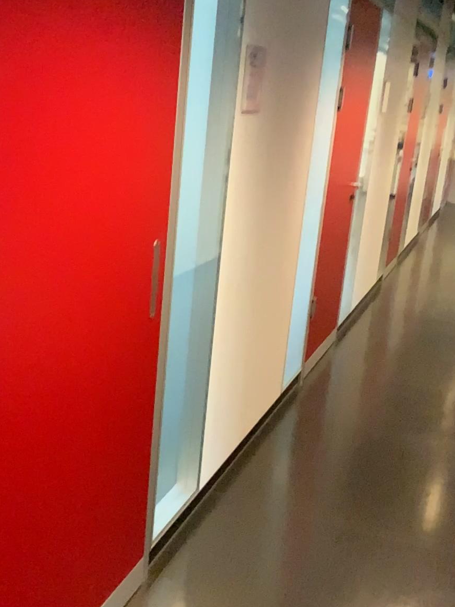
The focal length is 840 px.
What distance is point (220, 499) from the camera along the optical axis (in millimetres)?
3308

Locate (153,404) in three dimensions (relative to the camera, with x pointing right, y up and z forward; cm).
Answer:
(-23, -32, 259)

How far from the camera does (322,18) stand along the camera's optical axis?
3849 millimetres

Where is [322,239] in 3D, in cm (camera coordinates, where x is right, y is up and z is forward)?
(53, 36, 472)

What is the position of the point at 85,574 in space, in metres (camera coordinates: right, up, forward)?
(-0.39, -0.74, 2.27)

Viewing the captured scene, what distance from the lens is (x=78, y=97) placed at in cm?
180

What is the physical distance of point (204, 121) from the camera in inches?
112

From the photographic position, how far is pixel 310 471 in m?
3.65

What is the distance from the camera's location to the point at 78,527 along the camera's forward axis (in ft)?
7.12

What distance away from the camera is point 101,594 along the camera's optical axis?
7.90 ft

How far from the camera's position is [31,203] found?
5.54ft

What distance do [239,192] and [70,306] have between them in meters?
1.31

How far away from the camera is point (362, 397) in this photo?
467 centimetres

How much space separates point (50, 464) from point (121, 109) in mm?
862

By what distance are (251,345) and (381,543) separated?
96cm

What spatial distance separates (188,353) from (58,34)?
4.72 feet

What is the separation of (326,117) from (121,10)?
2.49 m
